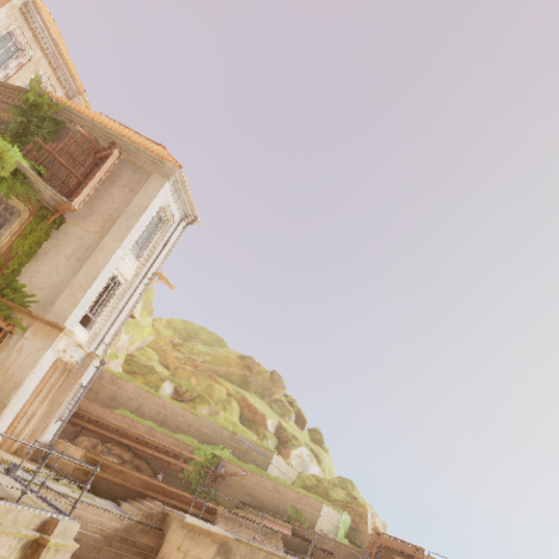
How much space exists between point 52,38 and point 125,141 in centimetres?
727

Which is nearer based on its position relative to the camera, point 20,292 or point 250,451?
point 20,292

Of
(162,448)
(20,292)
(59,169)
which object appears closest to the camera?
(20,292)

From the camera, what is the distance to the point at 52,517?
8614mm

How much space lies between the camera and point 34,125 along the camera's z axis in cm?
2035

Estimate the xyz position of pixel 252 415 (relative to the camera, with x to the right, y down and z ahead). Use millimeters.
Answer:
(-1838, 9765, 31911)

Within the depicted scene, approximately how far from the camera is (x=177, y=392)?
27.4 meters

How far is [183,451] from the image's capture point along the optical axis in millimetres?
20209

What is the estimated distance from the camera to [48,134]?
20.4 meters

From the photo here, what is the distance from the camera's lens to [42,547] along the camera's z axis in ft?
27.2

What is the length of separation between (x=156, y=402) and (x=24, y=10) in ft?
61.5

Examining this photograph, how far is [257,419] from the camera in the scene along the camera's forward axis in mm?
31768

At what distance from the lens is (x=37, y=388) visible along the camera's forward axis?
1914 cm

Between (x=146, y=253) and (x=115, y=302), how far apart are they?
8.89 ft

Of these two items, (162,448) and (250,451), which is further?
(250,451)

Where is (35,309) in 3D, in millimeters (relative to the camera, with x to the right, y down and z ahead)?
(-8878, 1208, 17716)

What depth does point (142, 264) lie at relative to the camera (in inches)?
852

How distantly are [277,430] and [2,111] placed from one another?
2451 cm

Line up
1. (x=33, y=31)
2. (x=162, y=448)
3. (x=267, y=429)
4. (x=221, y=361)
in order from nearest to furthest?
(x=162, y=448), (x=33, y=31), (x=267, y=429), (x=221, y=361)

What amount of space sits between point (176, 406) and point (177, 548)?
11208mm

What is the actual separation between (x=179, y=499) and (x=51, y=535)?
34.3 feet

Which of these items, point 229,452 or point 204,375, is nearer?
point 229,452

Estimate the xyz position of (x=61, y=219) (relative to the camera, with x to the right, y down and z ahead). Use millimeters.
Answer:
(-8521, -2266, 19123)
